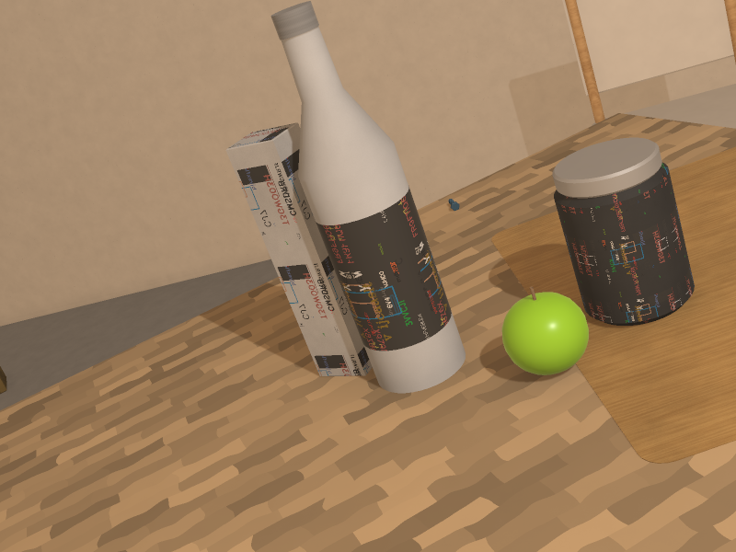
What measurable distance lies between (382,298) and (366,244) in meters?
0.045

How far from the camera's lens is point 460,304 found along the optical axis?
82.2cm

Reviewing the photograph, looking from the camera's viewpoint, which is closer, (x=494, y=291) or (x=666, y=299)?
(x=666, y=299)

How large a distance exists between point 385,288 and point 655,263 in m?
0.198

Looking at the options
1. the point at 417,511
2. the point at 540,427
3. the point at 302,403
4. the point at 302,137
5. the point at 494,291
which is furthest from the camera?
the point at 494,291

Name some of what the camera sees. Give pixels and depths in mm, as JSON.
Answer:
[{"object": "jar", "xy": [623, 231], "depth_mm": 650}]

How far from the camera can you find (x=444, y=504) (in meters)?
0.574

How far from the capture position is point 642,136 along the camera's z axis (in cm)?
105.7

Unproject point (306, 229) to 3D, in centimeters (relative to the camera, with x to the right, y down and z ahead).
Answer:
(-4.8, -3.7, 70.9)

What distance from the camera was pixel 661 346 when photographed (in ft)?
2.135

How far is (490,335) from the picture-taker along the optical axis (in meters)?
0.752

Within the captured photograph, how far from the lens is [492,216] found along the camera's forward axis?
3.246 feet

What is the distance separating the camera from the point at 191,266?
3921 millimetres

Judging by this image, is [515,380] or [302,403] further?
[302,403]

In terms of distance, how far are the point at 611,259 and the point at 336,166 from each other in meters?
0.213

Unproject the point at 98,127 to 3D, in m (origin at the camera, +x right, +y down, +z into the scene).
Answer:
(-1.105, -0.610, 3.706)

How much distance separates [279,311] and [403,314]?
29.4 centimetres

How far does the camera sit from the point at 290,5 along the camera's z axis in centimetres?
333.3
